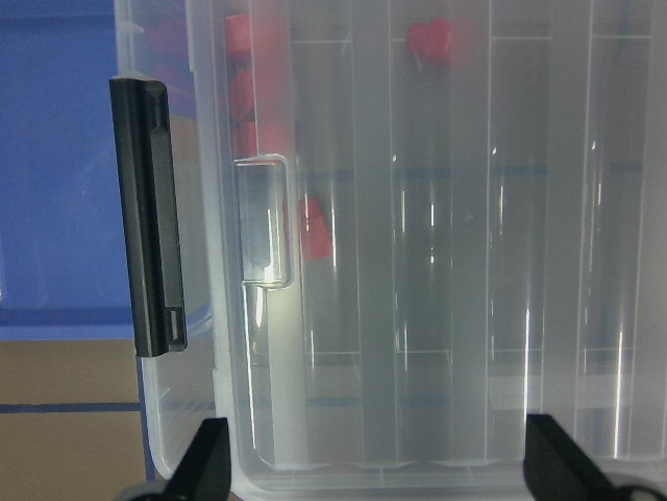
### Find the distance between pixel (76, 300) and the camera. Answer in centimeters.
50

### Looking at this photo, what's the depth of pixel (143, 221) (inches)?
12

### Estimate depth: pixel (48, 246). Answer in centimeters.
49

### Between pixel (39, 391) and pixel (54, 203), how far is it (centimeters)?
20

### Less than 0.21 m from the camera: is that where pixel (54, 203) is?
Nope

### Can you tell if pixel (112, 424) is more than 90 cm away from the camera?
Nope

